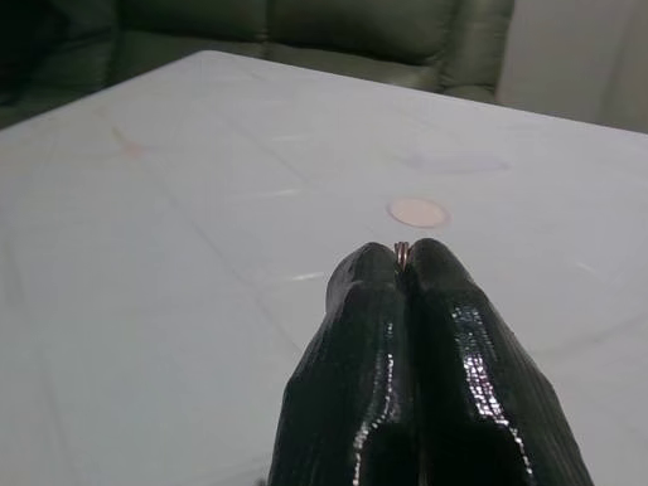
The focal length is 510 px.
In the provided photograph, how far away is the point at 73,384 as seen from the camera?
23.3 cm

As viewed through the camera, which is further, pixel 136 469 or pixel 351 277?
pixel 136 469

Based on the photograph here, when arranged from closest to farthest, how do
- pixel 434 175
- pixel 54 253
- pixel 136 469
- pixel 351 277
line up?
1. pixel 351 277
2. pixel 136 469
3. pixel 54 253
4. pixel 434 175

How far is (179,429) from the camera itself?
0.702 feet

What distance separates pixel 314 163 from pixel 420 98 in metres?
0.42

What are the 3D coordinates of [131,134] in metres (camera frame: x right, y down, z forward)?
(-0.179, -0.102, 0.487)

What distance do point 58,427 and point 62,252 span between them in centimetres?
13.6

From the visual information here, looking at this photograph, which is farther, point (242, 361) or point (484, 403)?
point (242, 361)

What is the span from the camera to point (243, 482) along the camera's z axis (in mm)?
195

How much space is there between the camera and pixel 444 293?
0.07 meters

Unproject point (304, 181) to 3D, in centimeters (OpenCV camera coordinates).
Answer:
(-1.6, -5.1, 42.9)

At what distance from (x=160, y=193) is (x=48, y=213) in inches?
2.95

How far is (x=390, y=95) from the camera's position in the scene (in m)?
0.83

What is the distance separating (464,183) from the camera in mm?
454

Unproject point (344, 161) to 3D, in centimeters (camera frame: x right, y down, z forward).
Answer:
(1.9, -7.5, 47.4)

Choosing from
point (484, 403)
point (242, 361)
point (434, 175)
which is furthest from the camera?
point (434, 175)

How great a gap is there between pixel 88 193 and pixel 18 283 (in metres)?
0.11

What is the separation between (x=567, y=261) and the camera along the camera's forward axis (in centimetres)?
35.0

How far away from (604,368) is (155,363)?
22.6cm

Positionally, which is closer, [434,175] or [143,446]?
[143,446]

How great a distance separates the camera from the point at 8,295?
0.28 metres

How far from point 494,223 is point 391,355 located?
0.35 metres

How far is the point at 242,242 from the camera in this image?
0.34m
